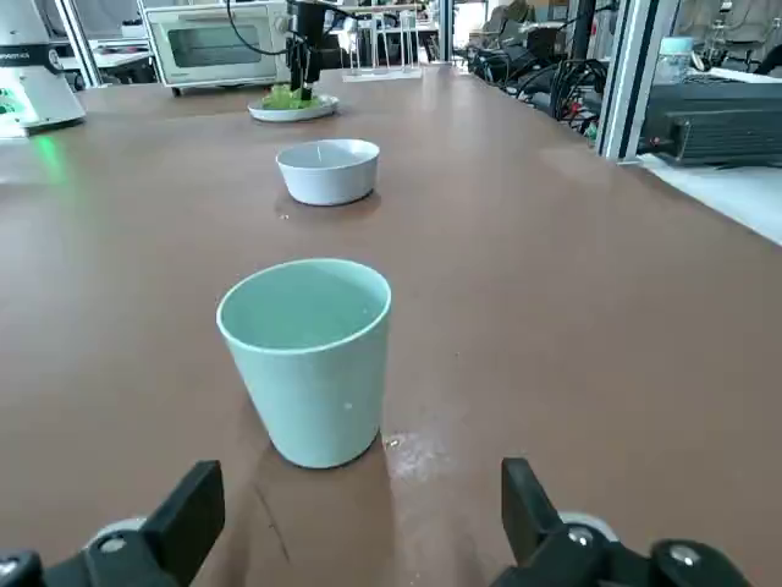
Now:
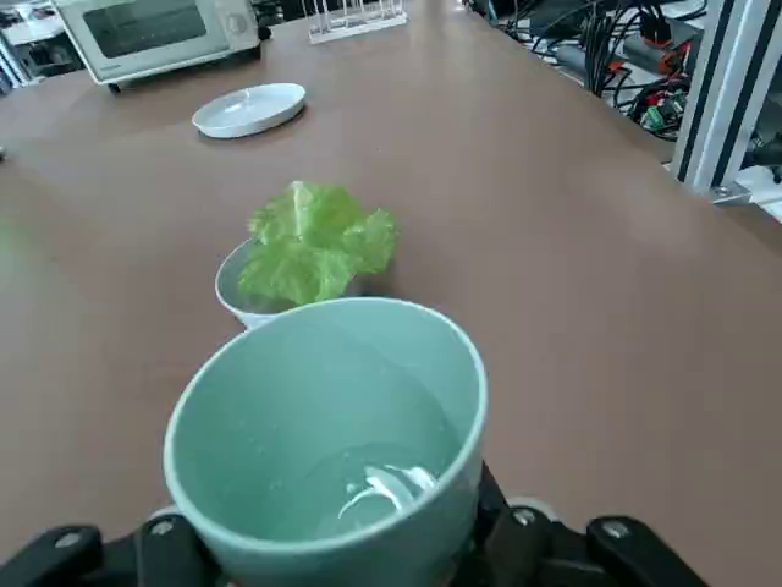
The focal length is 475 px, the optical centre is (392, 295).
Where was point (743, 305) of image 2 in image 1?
[621, 204]
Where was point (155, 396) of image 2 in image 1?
[221, 221]
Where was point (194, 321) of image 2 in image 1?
[248, 195]
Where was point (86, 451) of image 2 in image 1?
[172, 239]
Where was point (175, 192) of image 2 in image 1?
[231, 144]
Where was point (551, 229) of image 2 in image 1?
[507, 172]
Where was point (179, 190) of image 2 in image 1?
[234, 143]
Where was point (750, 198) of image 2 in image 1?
[643, 165]
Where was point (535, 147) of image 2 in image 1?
[505, 139]
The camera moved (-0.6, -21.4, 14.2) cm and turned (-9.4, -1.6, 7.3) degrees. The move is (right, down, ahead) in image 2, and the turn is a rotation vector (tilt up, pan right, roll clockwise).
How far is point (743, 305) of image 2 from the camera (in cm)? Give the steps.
Same point in image 1: (621, 204)
Lens distortion: small
With the camera's turn undone = (621, 204) rotated by (9.4, 1.6, -7.3) degrees = (631, 86)
Parallax in y = 86 - 305 = -219 px
Pixels from centre = 86 - 295 = -209 px
Depth = (focal length × move down - pixels from centre × move ahead) / parallax = (475 × (-21.4) - (-209) × 14.2) / (-219) = (-10165 - (-2967.8)) / (-219) = -7197.2 / (-219) = 32.9 cm
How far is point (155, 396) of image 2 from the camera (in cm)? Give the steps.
Same point in image 1: (221, 221)
Lens distortion: small
With the camera's turn undone = (221, 221) rotated by (9.4, 1.6, -7.3) degrees = (217, 162)
Parallax in y = 162 - 396 = -234 px
Pixels from centre = 162 - 295 = -133 px
Depth = (focal length × move down - pixels from centre × move ahead) / parallax = (475 × (-21.4) - (-133) × 14.2) / (-234) = (-10165 - (-1888.6)) / (-234) = -8276.4 / (-234) = 35.4 cm
